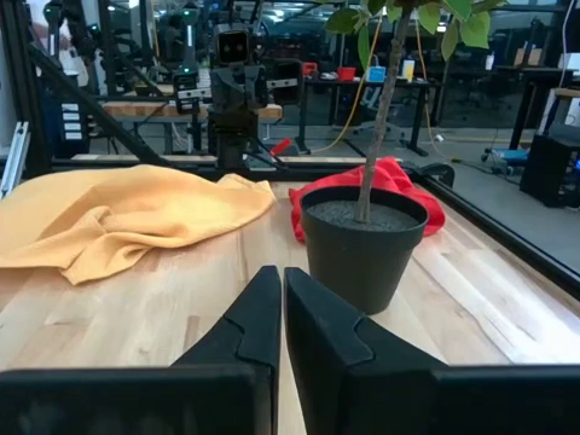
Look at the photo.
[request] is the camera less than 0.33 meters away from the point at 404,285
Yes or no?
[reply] no
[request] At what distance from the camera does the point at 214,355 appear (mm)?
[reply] 61 millimeters
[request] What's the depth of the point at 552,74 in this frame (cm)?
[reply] 420.8 centimeters
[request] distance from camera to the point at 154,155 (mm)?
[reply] 728 millimeters
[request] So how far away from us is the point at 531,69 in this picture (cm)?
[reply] 426.1 centimeters
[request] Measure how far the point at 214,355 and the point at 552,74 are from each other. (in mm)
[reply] 5136 millimeters
